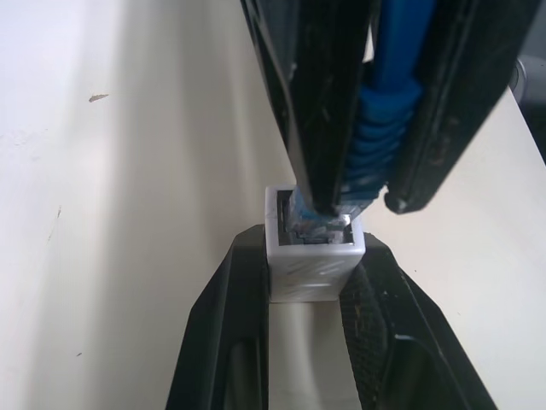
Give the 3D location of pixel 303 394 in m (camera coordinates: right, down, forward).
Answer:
(0.008, 0.048, 0.085)

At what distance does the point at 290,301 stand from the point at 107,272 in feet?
0.176

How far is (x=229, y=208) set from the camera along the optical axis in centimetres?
10.8

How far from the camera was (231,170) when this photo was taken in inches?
4.52

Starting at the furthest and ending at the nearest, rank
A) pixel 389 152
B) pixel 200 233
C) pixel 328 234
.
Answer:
pixel 200 233 > pixel 328 234 > pixel 389 152

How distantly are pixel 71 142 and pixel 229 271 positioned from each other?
8.6 centimetres

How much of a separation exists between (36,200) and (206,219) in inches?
2.14

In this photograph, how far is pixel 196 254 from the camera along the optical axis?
10.0 centimetres

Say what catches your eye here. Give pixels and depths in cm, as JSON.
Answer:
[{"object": "tiny white boxy coupler", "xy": [315, 254], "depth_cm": 7.0}]

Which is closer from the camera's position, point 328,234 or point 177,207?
point 328,234

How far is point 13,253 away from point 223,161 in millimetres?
69

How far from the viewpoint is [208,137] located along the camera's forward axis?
0.121m

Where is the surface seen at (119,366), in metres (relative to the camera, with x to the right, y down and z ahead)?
(-0.040, 0.041, 0.086)

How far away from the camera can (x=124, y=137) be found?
119 mm

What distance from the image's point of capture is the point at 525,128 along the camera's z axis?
13.9 cm

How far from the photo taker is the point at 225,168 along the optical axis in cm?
11.5

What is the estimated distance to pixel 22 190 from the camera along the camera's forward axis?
10.6cm

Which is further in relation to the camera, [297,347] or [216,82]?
[216,82]
